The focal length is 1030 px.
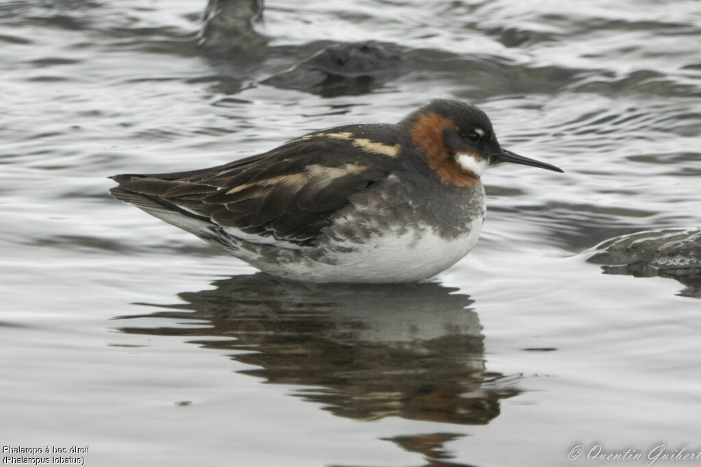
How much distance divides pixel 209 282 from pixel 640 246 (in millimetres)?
3427

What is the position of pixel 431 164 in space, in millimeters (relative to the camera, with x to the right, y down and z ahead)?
(625, -533, 7918)

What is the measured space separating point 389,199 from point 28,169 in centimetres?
445

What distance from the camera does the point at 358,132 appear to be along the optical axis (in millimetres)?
8016

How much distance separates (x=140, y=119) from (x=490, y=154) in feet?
18.3

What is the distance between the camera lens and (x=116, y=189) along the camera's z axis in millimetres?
8367

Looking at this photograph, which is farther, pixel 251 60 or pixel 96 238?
pixel 251 60

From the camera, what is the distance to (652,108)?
12492 millimetres

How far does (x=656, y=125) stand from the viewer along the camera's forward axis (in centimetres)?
1195

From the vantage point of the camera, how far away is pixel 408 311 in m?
7.23

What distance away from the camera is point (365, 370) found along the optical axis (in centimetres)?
595

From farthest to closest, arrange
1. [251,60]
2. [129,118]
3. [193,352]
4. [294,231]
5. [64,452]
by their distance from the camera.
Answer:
[251,60] → [129,118] → [294,231] → [193,352] → [64,452]

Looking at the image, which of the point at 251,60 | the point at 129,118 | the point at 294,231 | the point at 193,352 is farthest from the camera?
the point at 251,60

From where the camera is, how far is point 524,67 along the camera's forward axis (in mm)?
14438

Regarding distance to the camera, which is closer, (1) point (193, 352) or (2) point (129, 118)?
(1) point (193, 352)

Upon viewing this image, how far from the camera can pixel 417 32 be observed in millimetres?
16219

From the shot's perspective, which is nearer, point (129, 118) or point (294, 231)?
point (294, 231)

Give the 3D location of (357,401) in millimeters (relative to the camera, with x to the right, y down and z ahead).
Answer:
(34, 884, 5418)

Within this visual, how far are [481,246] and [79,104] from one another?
6431 millimetres

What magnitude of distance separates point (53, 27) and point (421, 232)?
10.8 m

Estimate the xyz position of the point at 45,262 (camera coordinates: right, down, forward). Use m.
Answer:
(-2.31, 0.22, 7.79)

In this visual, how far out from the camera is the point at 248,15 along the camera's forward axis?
15961 mm

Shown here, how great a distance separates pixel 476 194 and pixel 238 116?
5.47 meters
